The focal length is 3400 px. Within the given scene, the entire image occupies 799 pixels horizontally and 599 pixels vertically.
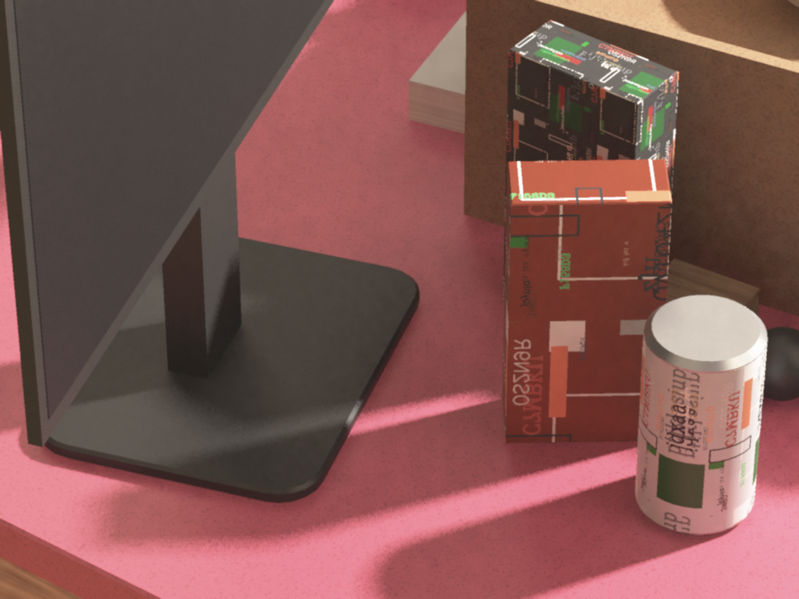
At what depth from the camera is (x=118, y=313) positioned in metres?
1.76

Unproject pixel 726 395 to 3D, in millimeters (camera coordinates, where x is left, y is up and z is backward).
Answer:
(-174, -51, -1805)

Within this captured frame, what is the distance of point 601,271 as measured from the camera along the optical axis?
6.093 feet

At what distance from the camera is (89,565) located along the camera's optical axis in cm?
185.1

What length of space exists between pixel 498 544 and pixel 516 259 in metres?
0.16

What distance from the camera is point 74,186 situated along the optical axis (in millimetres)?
1664

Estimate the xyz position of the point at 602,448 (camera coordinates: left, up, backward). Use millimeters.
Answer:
(-115, -85, -1927)

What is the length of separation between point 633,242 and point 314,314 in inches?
9.65

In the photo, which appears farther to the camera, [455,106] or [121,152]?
[455,106]

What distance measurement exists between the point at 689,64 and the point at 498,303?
191 millimetres

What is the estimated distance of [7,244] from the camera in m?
2.08

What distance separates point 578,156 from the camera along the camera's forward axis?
1.93 metres

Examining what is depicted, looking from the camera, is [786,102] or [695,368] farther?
[786,102]

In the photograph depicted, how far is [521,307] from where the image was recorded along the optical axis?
73.67 inches

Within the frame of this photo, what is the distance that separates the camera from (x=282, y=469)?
1.90 metres

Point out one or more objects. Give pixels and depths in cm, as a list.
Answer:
- can [700, 414]: 181.1 cm
- monitor [145, 186]: 176.4 cm

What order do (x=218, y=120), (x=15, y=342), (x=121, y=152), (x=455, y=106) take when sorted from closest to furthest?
(x=121, y=152) < (x=218, y=120) < (x=15, y=342) < (x=455, y=106)

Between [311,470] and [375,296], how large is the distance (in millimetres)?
164
